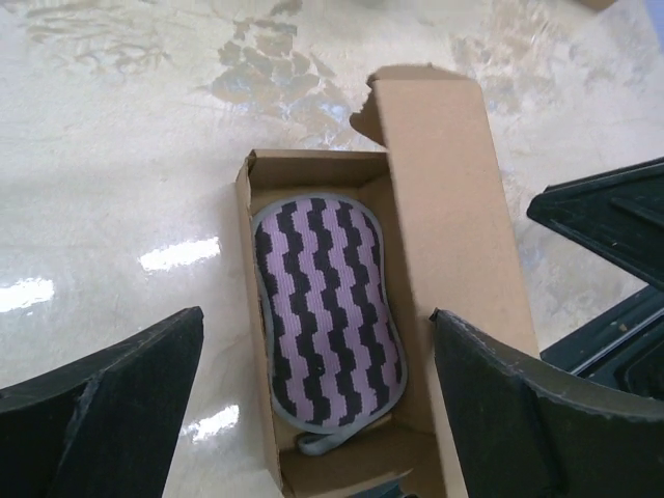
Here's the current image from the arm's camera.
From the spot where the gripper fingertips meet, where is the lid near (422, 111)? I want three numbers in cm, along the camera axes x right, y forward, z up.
(4.3, 2.0, 8.3)

